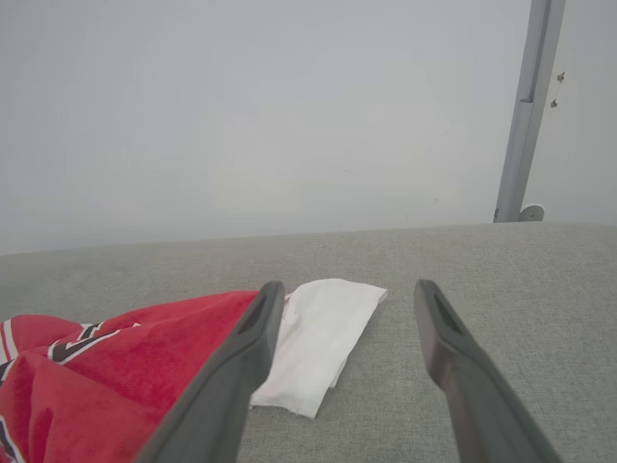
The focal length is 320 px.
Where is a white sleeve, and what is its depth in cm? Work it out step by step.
Position in the image: (332, 304)
Edge pixels: (274, 406), (345, 281)
Span in the image = sqrt((345 - 274)**2 + (406 - 281)**2) = 144 px
Actual span ~ 10.9 cm
Distance from the camera = focal length * actual span / span in the image = 320 * 10.9 / 144 = 24.2 cm
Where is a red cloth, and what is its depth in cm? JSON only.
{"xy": [63, 409], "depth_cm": 15.9}
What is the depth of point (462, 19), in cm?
41.6
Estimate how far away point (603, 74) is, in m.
0.47
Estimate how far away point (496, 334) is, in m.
0.26
